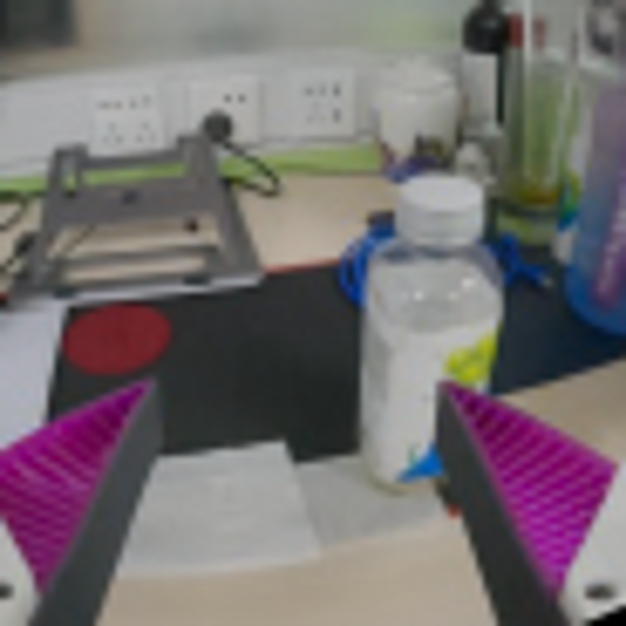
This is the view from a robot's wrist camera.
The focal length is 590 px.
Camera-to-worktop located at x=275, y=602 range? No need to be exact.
281 mm
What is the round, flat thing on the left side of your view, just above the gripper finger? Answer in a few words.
A red circle
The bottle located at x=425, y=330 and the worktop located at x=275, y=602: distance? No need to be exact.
161 mm
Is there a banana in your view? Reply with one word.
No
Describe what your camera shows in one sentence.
A cluttered desk with a white-capped bottle in front of a gripper with purple ridged fingers, along with a grey stand, a dark mat, some papers and wall sockets behind.
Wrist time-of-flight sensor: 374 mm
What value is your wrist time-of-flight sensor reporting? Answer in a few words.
374 mm
